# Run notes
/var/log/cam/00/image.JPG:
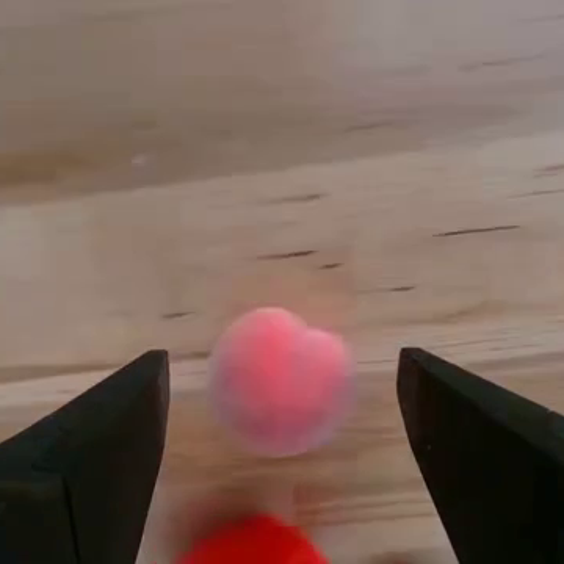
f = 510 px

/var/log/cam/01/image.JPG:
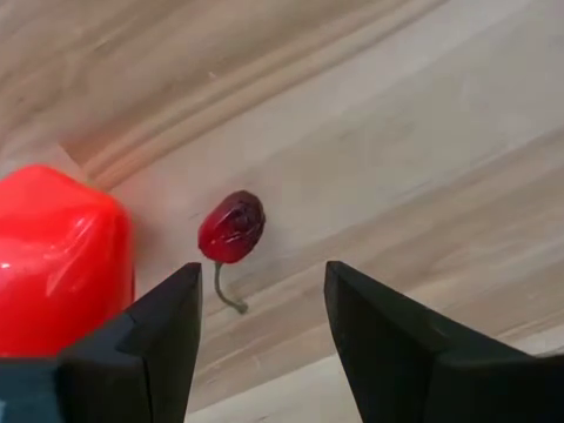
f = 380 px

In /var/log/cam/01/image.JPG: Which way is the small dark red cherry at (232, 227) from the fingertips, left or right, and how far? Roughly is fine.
Left: 11 mm
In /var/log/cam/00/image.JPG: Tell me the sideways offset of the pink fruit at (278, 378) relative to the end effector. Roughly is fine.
Left: 1 mm
